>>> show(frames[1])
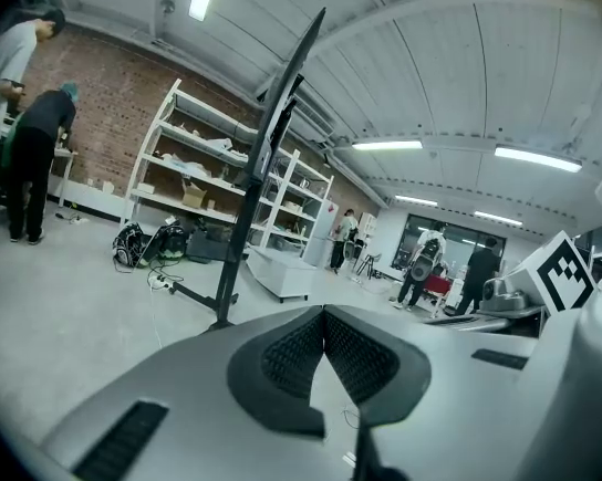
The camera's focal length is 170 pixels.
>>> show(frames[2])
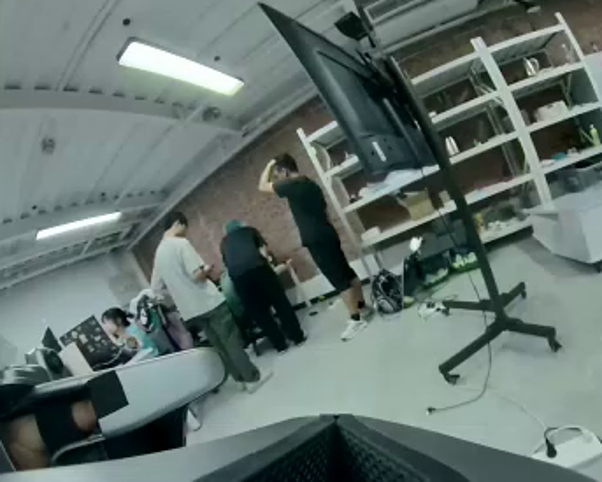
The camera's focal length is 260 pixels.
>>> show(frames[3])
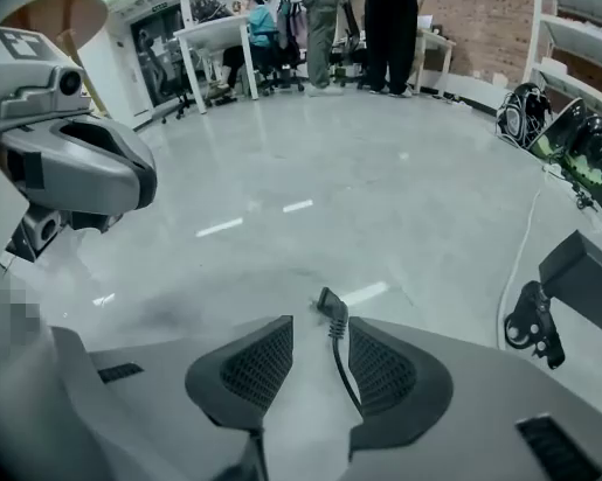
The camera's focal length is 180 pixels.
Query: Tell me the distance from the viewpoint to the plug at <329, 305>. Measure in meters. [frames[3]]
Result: 0.16
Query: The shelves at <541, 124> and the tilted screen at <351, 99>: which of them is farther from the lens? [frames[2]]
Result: shelves
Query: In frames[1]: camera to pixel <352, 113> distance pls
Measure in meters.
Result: 2.18
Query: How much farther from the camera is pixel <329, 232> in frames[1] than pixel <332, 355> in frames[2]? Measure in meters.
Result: 1.76
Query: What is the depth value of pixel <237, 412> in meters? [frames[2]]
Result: 1.78
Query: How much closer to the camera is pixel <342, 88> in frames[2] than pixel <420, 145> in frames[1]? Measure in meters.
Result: 0.95
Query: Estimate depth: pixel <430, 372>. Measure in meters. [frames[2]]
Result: 1.17
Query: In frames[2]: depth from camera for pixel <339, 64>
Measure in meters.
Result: 0.90
